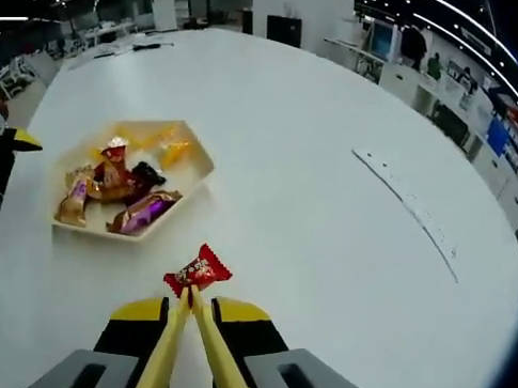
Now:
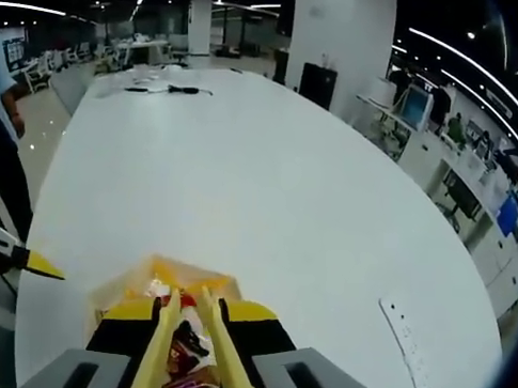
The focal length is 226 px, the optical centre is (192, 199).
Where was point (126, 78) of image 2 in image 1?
[93, 51]
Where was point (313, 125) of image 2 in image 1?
[270, 52]
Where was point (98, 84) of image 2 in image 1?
[69, 62]
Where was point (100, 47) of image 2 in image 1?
[68, 42]
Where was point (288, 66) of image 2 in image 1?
[254, 24]
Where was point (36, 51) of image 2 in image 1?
[6, 59]
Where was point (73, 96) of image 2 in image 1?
[48, 73]
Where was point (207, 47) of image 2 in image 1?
[174, 22]
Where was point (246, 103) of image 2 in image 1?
[205, 46]
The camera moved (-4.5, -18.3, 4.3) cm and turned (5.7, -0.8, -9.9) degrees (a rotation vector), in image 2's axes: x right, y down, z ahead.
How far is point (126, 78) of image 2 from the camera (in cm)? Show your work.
Match in image 1: (93, 51)
Lens distortion: too large to triangulate
Depth by eye ~ 111.4 cm
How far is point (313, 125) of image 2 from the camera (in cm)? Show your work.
Match in image 1: (270, 52)
Lens distortion: too large to triangulate
Depth by eye ~ 77.0 cm
